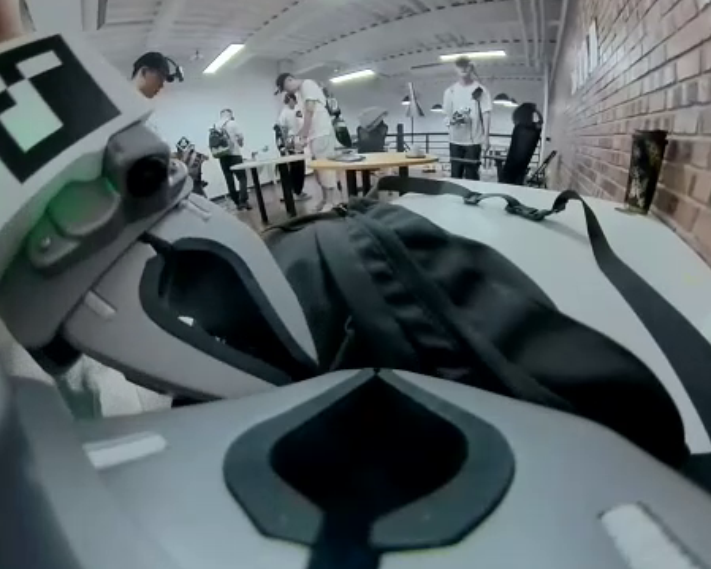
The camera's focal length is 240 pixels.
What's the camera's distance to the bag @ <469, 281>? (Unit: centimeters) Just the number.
13
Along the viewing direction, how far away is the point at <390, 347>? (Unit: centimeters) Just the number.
12
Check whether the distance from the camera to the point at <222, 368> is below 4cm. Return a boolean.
False
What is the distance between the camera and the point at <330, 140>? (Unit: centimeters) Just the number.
263
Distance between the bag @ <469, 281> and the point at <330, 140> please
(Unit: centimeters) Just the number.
308
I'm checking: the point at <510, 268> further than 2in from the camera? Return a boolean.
True
